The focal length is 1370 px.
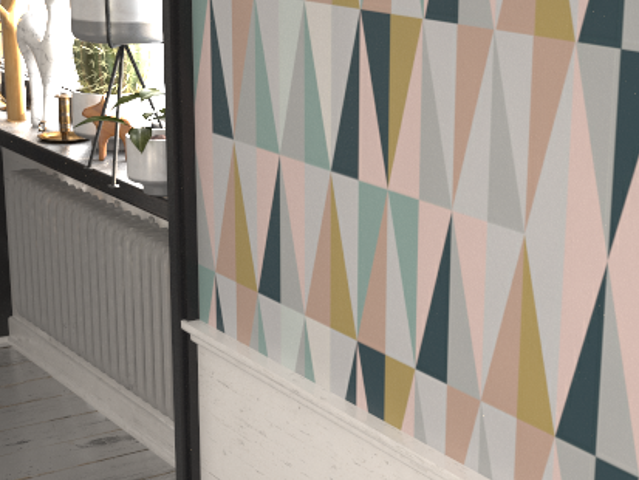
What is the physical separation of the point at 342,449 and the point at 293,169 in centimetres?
44

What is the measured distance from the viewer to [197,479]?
2.59 metres

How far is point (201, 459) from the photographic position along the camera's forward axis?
258 cm

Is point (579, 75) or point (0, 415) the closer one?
point (579, 75)

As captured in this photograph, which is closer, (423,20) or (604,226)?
(604,226)

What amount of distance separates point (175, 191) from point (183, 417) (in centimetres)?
43

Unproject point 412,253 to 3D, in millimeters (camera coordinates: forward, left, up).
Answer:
(1912, -130, -18)

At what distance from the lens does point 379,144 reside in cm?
195

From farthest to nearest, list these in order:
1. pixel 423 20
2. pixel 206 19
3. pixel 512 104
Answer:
pixel 206 19
pixel 423 20
pixel 512 104

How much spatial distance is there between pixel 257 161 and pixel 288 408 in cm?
41

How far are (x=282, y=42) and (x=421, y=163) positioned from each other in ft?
1.28

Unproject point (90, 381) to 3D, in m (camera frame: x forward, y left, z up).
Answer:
(3.76, 0.61, -0.38)

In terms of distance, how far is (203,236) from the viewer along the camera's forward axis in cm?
246

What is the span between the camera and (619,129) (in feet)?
5.02

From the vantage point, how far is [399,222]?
76.0 inches

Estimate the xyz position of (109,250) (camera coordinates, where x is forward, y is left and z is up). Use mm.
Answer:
(3294, 491, -25)

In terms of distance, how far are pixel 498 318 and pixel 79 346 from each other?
1.96 m

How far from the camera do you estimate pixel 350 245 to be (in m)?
2.05

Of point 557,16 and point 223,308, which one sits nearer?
point 557,16

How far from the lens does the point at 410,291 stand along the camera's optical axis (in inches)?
75.9

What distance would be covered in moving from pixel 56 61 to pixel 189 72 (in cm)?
85

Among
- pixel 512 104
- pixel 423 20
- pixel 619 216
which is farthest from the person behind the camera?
pixel 423 20

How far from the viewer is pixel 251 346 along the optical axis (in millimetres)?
2359
